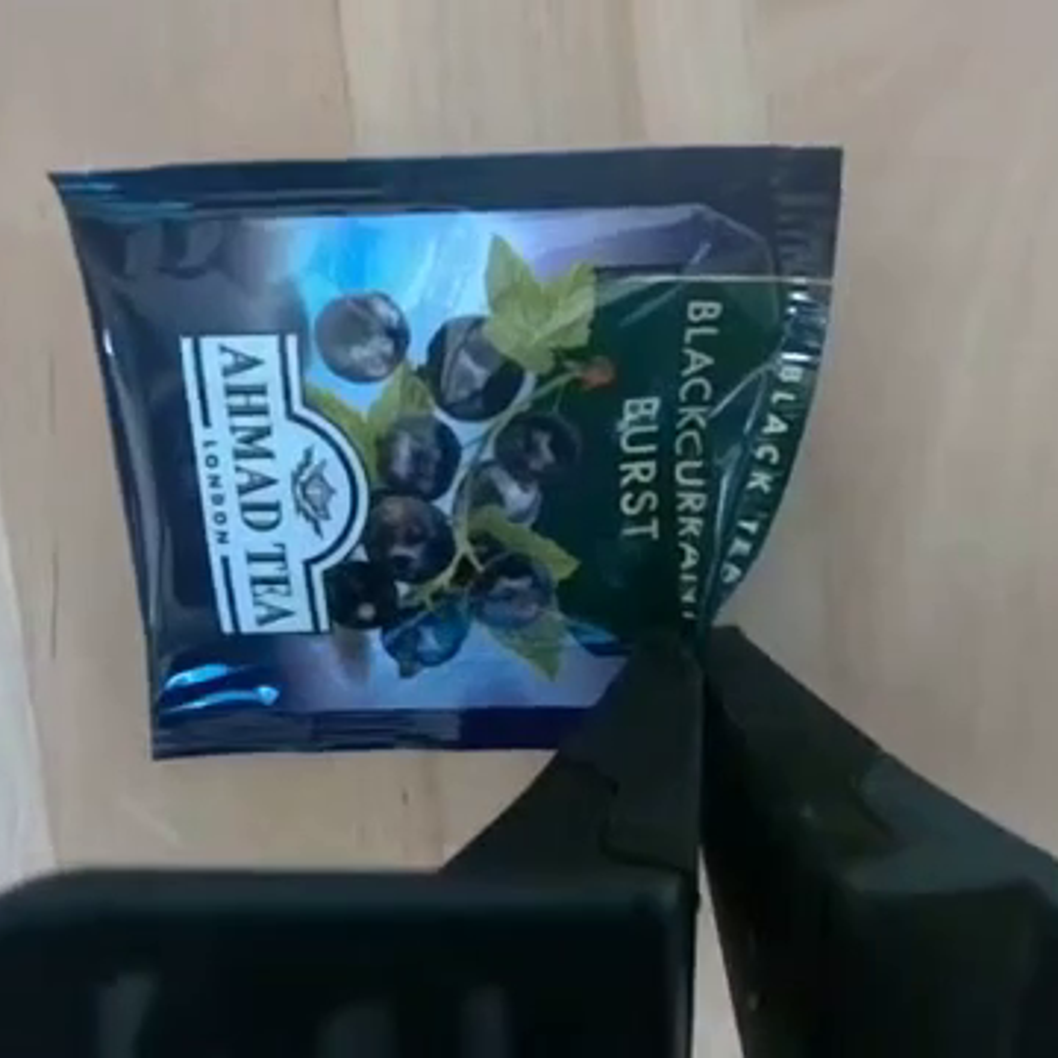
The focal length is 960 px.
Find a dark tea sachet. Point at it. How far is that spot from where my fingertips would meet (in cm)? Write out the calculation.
Where the fingertips would meet: at (673, 689), depth ~ 10.9 cm
Dark tea sachet: at (459, 357), depth ~ 8.3 cm
Forward = object depth - fingertip depth = 8.3 - 10.9 = -2.6 cm
Right of the fingertips ~ -2.1 cm
Down from the fingertips ~ -3.3 cm
Distance = sqrt(forward**2 + right**2 + down**2) = sqrt((-2.6)**2 + (-2.1)**2 + (-3.3)**2) = 4.7 cm
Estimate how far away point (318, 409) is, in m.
0.084
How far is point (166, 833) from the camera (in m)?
0.097
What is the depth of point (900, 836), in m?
0.062
